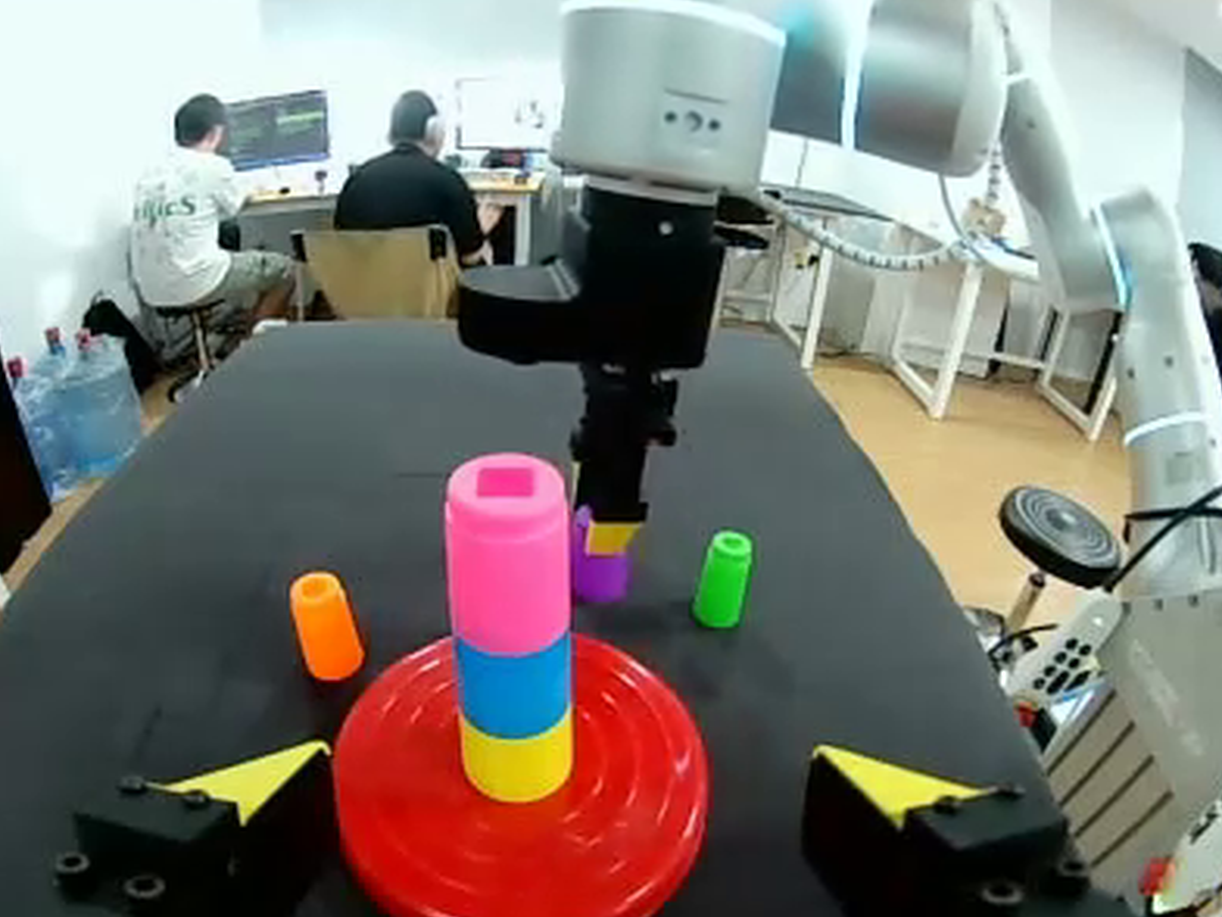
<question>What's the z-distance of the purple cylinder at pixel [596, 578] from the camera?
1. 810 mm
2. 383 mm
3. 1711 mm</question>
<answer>2. 383 mm</answer>
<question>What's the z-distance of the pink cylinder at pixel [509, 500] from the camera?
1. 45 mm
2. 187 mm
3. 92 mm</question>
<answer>2. 187 mm</answer>
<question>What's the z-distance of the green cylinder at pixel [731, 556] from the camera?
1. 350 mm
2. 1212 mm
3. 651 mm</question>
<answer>1. 350 mm</answer>
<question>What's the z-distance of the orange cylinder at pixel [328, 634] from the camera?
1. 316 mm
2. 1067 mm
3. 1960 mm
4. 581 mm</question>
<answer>1. 316 mm</answer>
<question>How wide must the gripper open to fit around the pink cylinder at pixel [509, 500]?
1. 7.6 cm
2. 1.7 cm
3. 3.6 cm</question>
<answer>3. 3.6 cm</answer>
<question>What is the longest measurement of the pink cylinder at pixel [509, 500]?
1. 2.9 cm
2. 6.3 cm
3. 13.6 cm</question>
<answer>2. 6.3 cm</answer>
